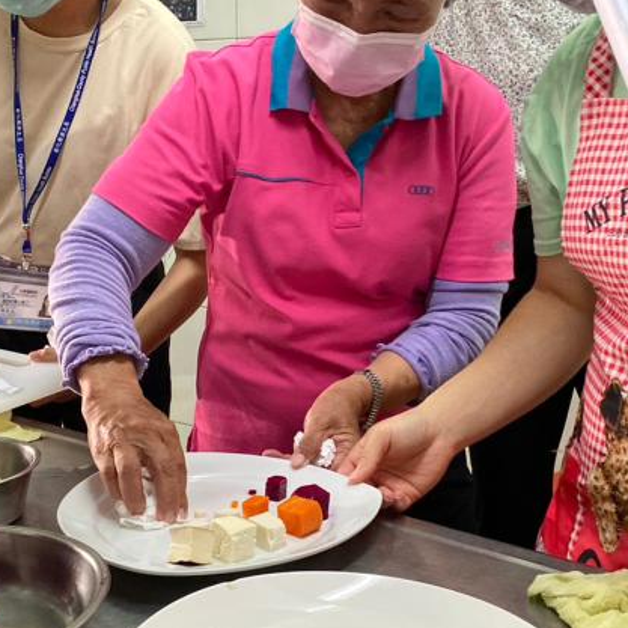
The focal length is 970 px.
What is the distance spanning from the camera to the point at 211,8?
362 cm

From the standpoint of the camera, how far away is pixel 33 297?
1921 mm

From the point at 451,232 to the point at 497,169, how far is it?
0.12 meters

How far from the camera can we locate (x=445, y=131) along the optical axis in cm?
152

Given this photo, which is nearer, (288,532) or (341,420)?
(288,532)

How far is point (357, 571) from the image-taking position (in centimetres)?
110

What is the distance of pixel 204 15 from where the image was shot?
364 cm

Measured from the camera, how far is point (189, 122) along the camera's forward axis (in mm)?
1459

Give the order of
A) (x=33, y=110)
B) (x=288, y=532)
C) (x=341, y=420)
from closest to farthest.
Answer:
(x=288, y=532) < (x=341, y=420) < (x=33, y=110)

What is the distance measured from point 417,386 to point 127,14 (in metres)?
0.97

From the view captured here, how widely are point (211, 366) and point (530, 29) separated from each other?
1248mm

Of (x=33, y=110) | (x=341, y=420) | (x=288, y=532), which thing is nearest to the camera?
(x=288, y=532)

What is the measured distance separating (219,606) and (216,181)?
2.39 feet

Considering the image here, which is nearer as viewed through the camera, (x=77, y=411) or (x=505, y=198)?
(x=505, y=198)

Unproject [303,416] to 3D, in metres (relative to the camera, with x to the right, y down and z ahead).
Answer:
(-0.02, 0.16, 1.55)

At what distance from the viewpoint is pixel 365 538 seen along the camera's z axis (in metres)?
1.18

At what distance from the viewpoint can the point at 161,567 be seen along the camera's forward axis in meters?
1.03

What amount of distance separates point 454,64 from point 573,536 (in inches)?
30.3

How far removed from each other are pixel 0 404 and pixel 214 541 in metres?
0.62

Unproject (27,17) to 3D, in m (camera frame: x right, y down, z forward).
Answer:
(-0.54, -0.56, 1.86)

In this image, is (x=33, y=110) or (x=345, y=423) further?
(x=33, y=110)

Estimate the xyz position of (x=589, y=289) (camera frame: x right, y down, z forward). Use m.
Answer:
(0.38, -0.03, 1.35)

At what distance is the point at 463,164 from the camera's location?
4.99 feet
